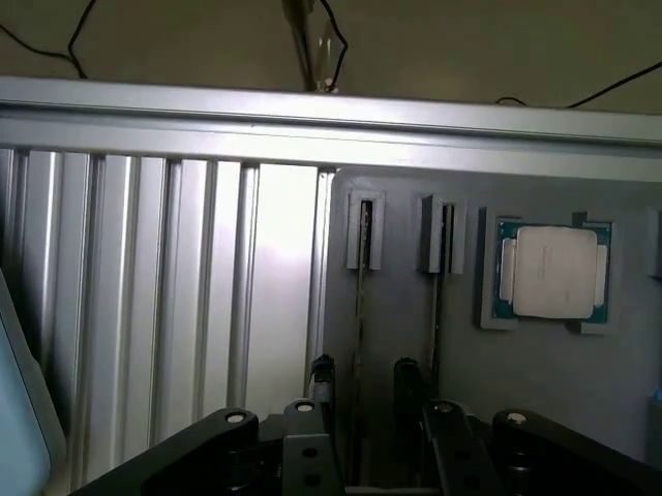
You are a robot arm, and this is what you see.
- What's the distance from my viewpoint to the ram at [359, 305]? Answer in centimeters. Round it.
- Its depth is about 19 cm.
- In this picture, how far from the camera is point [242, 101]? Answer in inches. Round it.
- Somewhere near 8 in.
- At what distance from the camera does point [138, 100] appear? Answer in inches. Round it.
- About 8 in.
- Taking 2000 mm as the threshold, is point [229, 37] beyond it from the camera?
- no
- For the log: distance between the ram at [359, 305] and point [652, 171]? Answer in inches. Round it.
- Roughly 6 in in a straight line.
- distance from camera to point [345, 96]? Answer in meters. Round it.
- That's 0.21 m.
